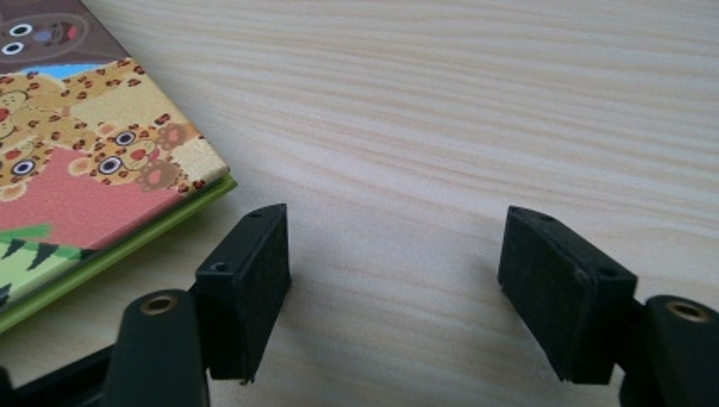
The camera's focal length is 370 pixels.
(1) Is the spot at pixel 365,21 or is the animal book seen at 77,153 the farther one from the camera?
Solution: The spot at pixel 365,21 is the more distant one.
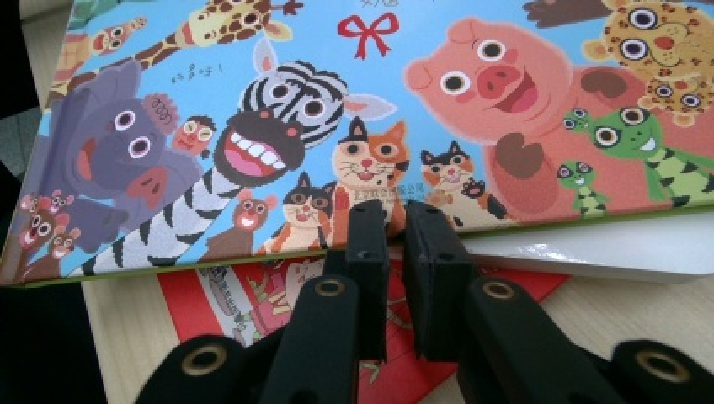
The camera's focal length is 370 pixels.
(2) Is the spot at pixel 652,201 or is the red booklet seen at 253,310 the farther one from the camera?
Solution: The red booklet seen at 253,310 is the more distant one.
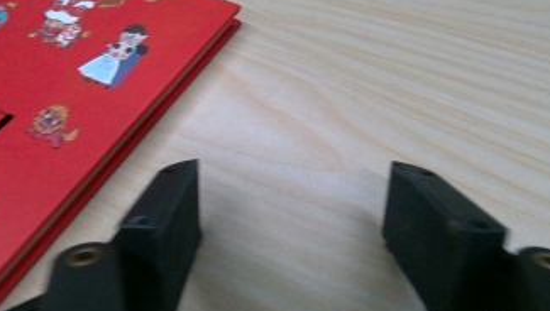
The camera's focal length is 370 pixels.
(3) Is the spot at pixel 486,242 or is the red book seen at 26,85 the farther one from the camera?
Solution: The red book seen at 26,85 is the more distant one.
